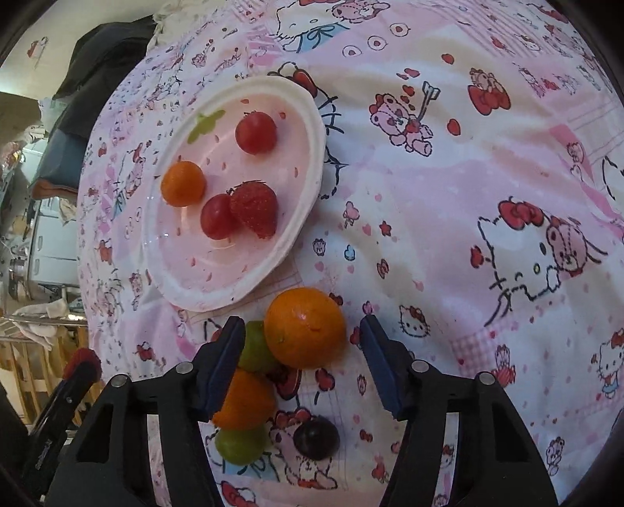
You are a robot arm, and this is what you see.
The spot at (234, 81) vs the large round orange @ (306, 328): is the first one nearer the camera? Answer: No.
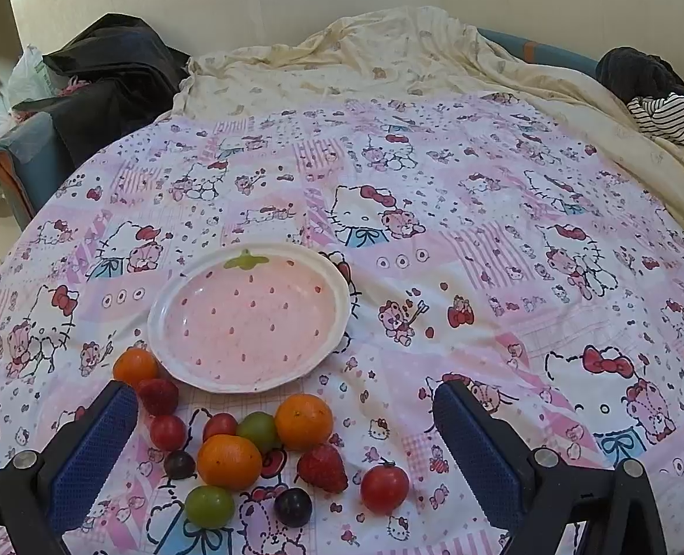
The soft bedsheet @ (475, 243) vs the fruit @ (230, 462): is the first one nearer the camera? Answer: No.
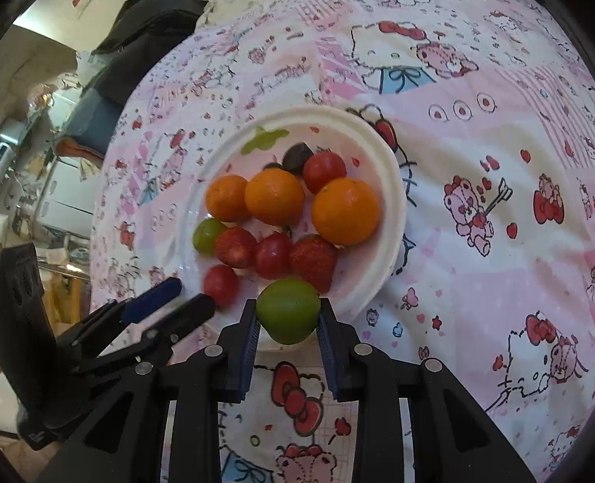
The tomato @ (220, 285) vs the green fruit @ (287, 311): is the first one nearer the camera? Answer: No.
